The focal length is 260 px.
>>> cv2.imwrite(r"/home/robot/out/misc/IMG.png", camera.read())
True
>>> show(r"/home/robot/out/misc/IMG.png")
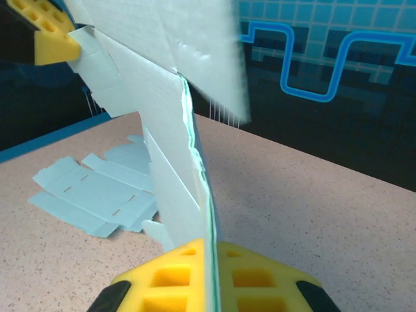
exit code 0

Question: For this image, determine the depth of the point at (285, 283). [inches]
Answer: 2.4 inches.

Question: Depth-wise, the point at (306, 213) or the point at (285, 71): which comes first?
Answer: The point at (306, 213) is nearer the lens.

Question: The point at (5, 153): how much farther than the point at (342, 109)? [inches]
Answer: Approximately 5.3 inches.

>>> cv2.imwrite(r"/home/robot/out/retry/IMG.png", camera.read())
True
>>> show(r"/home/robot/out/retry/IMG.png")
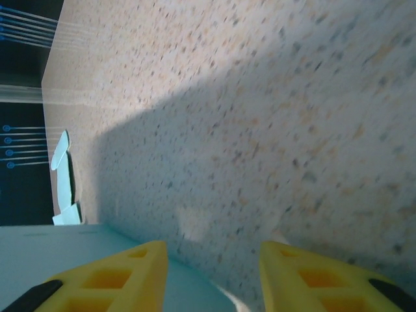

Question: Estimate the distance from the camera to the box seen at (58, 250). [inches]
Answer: 7.7 inches, roughly.

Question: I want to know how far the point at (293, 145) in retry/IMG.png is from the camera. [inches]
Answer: 3.7 inches or so.

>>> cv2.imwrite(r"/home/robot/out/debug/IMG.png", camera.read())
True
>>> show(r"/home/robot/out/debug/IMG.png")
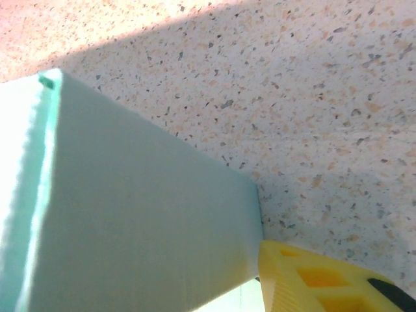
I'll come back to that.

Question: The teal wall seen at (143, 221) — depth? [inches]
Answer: 2.0 inches from the camera.

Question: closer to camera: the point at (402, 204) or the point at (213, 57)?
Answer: That would be the point at (402, 204).

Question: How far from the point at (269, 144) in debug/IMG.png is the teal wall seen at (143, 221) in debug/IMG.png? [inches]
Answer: Close to 3.4 inches.

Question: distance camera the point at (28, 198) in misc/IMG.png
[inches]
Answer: About 20.9 inches.

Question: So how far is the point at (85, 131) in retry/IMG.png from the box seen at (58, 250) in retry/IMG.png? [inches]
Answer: About 7.6 inches.

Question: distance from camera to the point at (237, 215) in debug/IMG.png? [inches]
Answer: Somewhere near 3.7 inches.

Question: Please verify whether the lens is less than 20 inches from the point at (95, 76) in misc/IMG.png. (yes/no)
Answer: yes

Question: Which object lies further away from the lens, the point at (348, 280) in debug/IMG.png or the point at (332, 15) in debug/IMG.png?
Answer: The point at (332, 15) in debug/IMG.png is deeper.

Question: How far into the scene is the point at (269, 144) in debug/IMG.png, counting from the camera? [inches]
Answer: I'd estimate 4.8 inches.

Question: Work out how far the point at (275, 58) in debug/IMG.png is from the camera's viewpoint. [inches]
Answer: That's 5.0 inches.

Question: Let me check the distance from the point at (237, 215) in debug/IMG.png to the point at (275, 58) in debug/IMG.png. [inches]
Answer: Looks like 3.2 inches.

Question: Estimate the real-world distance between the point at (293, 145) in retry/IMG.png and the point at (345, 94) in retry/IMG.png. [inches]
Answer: About 1.0 inches, straight-line.

